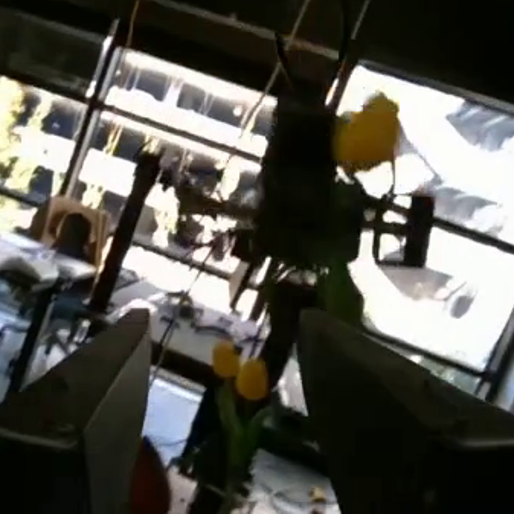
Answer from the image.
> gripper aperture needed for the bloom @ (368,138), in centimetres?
4.2 centimetres.
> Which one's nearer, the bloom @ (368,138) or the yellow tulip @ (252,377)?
The bloom.
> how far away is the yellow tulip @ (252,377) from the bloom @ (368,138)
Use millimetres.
380 millimetres.
